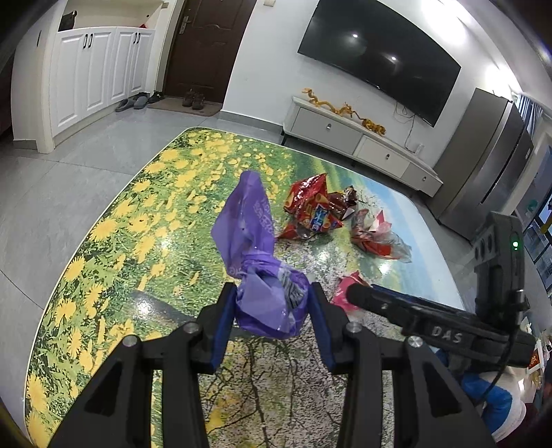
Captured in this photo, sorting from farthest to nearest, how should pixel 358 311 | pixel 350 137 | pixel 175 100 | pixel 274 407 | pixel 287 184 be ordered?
pixel 175 100 > pixel 350 137 > pixel 287 184 > pixel 358 311 > pixel 274 407

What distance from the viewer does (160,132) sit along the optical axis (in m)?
1.32

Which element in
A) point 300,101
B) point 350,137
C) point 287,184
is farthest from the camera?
point 350,137

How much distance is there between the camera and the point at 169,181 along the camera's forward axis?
25.8 cm

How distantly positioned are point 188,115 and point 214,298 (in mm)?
2058

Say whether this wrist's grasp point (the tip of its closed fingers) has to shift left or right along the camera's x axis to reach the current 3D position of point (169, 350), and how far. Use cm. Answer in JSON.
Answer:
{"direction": "left", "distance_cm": 3.7}

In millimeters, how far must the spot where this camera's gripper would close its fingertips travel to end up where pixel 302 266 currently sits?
101

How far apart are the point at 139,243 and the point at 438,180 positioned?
262.5 cm

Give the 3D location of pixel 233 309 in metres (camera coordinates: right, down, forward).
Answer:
(-0.019, 0.038, 0.097)

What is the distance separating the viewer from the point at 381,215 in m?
0.30

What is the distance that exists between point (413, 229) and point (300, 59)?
5.857 ft

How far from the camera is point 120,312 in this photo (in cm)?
13.2

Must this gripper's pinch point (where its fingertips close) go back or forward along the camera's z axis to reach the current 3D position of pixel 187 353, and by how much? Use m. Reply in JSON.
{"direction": "back", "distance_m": 0.070}

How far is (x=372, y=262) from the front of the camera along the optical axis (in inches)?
10.51

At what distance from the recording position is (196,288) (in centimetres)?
17.3

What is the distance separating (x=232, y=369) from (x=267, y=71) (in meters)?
2.02

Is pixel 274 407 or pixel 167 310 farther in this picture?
pixel 167 310

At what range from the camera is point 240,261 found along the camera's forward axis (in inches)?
4.86

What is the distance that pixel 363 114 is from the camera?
1681 millimetres

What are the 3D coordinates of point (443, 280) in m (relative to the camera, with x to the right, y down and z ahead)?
(0.322, 0.092, 0.297)

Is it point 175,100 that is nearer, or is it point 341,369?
point 341,369

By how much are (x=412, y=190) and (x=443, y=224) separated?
559mm

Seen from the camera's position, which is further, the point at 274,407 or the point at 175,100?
the point at 175,100

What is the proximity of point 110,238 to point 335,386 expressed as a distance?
0.844ft

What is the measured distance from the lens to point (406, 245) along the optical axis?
242 millimetres

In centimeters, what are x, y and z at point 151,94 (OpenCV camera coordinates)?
(-144.8, -163.7, 181.7)

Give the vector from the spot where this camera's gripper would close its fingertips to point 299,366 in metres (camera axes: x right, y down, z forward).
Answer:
(0.022, 0.077, 0.018)
